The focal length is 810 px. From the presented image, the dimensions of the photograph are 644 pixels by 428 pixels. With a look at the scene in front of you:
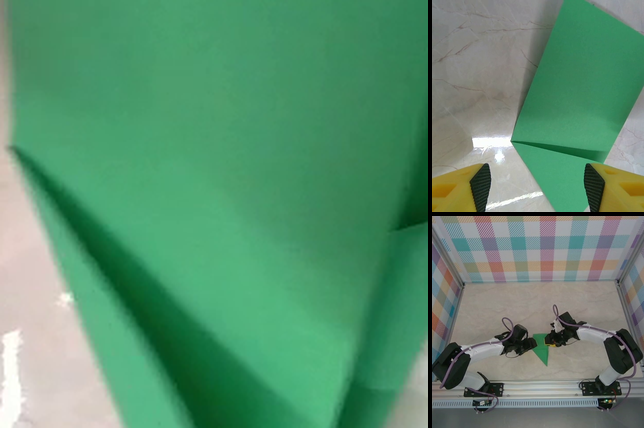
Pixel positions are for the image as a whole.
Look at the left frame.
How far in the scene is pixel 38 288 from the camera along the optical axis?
7.41 inches

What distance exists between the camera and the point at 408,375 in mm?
135

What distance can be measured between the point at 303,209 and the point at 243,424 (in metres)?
0.047

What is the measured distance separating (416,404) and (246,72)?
5.9 cm

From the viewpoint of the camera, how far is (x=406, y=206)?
0.124m

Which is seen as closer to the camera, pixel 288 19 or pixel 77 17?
pixel 288 19

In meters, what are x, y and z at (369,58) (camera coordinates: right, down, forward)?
(0.021, -0.022, 0.118)

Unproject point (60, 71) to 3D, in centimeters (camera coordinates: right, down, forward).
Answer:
(-3.0, -2.8, 15.8)

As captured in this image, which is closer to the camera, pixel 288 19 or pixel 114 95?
pixel 288 19

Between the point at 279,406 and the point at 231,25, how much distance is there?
0.220 ft

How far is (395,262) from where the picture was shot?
12.7 cm

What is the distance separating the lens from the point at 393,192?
12.3cm

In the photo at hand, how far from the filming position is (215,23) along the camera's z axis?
0.431 feet

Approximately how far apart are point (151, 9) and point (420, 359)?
0.071 meters

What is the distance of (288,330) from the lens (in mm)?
142

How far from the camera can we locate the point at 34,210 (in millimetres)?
179
